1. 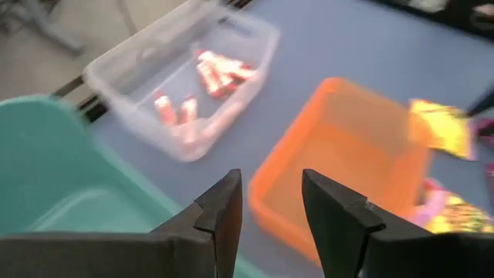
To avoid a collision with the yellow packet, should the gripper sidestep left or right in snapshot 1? left
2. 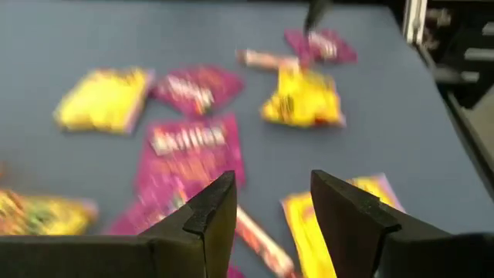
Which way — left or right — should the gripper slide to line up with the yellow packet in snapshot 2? left
